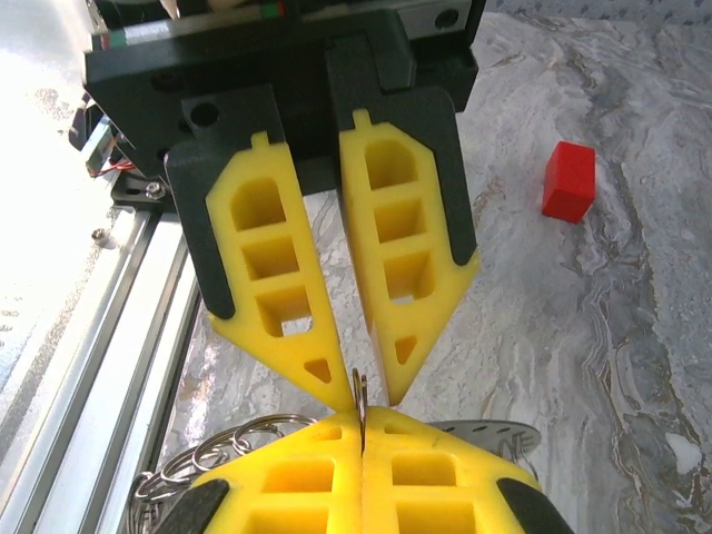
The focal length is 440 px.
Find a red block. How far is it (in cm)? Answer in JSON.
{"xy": [570, 183], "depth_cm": 32.4}
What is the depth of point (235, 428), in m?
0.237
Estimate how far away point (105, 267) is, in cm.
29.6
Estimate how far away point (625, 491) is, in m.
0.231
